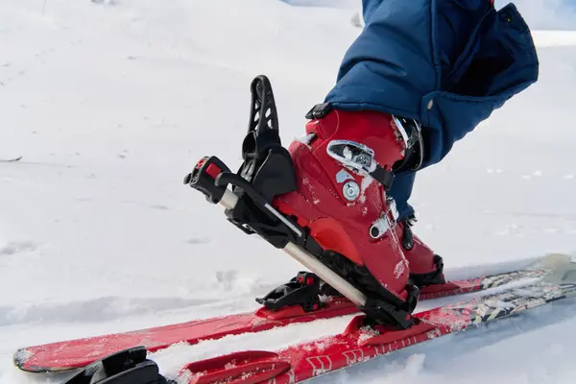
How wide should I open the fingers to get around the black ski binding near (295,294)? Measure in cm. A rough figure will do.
The width across the black ski binding near (295,294) works out to 7 centimetres.
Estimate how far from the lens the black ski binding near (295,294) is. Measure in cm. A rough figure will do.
Seen from the camera, the black ski binding near (295,294) lies at a depth of 153 centimetres.
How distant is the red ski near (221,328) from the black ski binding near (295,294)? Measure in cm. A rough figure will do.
Between the black ski binding near (295,294) and the red ski near (221,328), the distance is 17 centimetres.
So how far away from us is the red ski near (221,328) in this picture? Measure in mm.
The red ski near (221,328) lies at roughly 1443 millimetres from the camera.
